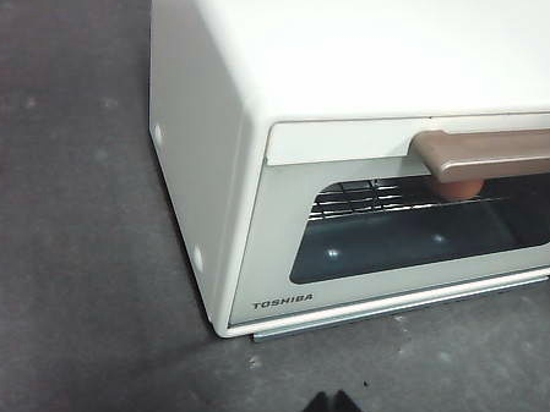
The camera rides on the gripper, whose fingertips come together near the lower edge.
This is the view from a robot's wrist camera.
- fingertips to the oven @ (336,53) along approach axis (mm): 177
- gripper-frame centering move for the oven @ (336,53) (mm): 1 to the right; 76 up
